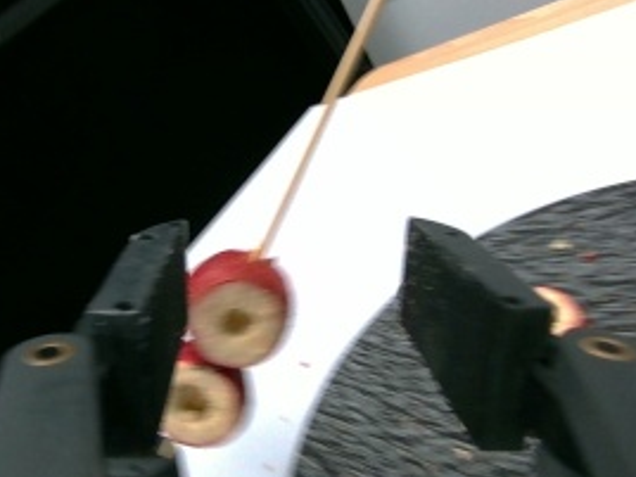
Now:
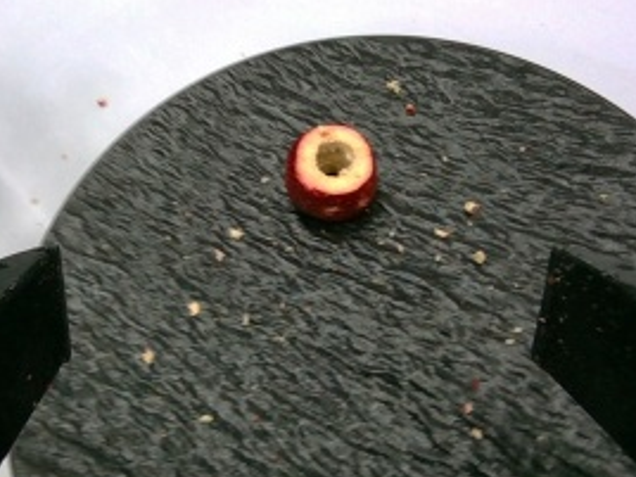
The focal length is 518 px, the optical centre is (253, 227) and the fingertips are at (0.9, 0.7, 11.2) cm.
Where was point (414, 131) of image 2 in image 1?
[601, 273]
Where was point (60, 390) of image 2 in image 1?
out of view
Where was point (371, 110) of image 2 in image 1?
[549, 273]
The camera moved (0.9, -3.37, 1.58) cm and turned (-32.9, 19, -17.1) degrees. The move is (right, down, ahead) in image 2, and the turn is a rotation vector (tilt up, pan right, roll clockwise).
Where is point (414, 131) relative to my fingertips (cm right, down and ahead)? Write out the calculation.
In image 1: (601, 273)
Lens distortion: small
With the camera's turn undone = (601, 273) rotated by (32.9, -19, 17.1) degrees = (421, 47)
Shift in y = 47 - 131 = -84 px
Pixels from centre = 47 - 227 = -180 px
Depth = (focal length × move down - pixels from centre × move ahead) / shift = (518 × (-3.37) - (-180) × 1.58) / (-84) = (-1745.66 - (-284.4)) / (-84) = -1461.26 / (-84) = 17.4 cm
Right of the camera = (x - centre x) × depth / focal length = (414 - 253) × 17.4 / 518 = 5.4 cm
Down from the camera = (y - centre y) × depth / focal length = (131 - 227) × 17.4 / 518 = -3.2 cm
Offset = (right, down, depth) - fingertips = (5.4, -3.2, 17.4) - (0.9, 0.7, 11.2) = (4.5, -3.9, 6.2) cm
Would closing now pinch that exact spot? no
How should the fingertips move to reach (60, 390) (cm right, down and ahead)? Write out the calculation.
In image 1: out of view, so can't triangulate
Estimated depth ≈ 15.8 cm
Right of the camera = (x - centre x) × depth / focal length = (60 - 253) × 15.8 / 518 = -5.9 cm
Down from the camera = (y - centre y) × depth / focal length = (390 - 227) × 15.8 / 518 = 5.0 cm
Offset = (right, down, depth) - fingertips = (-5.9, 5.0, 15.8) - (0.9, 0.7, 11.2) = (-6.8, 4.3, 4.6) cm
Would closing now pinch that exact spot? no
